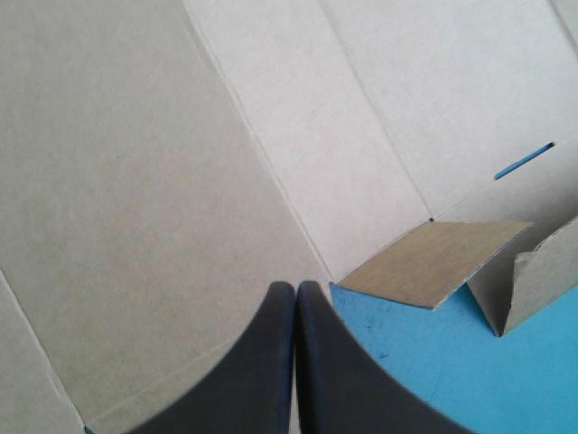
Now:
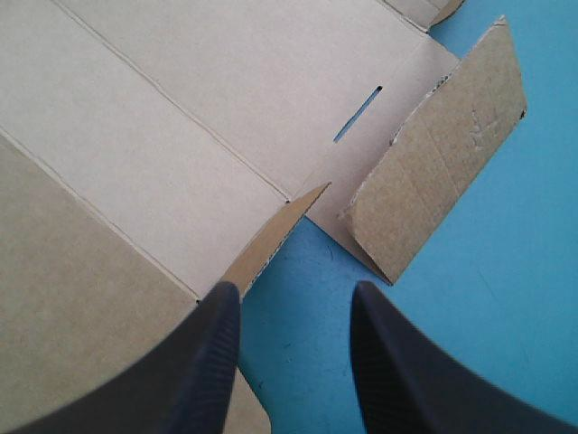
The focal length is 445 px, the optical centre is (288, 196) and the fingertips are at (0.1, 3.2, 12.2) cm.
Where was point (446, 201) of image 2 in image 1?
out of view
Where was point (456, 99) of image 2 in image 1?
out of view
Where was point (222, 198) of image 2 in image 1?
[376, 190]
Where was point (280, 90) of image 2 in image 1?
[461, 108]
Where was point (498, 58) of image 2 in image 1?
out of view
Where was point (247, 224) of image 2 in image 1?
[390, 226]
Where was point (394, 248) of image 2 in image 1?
[527, 304]
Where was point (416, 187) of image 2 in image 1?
[574, 257]
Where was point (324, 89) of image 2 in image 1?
[501, 124]
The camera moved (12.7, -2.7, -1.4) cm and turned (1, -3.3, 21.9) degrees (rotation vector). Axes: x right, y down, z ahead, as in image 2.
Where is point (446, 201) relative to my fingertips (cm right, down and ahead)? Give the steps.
Match in image 1: out of view, so can't triangulate
Depth by eye ≈ 33.8 cm
Right of the camera = (x − centre x) × depth ÷ focal length = (446 − 288) × 33.8 ÷ 445 = 12.0 cm
Down from the camera = (y − centre y) × depth ÷ focal length = (201 − 196) × 33.8 ÷ 445 = 0.4 cm
Offset = (right, down, depth) − fingertips = (12.0, 0.4, 33.8) − (0.1, 3.2, 12.2) = (11.9, -2.8, 21.6) cm
Would the fingertips close on that exact spot? no
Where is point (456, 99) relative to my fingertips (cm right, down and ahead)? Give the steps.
Match in image 1: out of view, so can't triangulate
Depth by eye ≈ 29.4 cm
Right of the camera = (x − centre x) × depth ÷ focal length = (456 − 288) × 29.4 ÷ 445 = 11.1 cm
Down from the camera = (y − centre y) × depth ÷ focal length = (99 − 196) × 29.4 ÷ 445 = -6.4 cm
Offset = (right, down, depth) − fingertips = (11.1, -6.4, 29.4) − (0.1, 3.2, 12.2) = (11.0, -9.6, 17.2) cm
Would the fingertips close on that exact spot? no
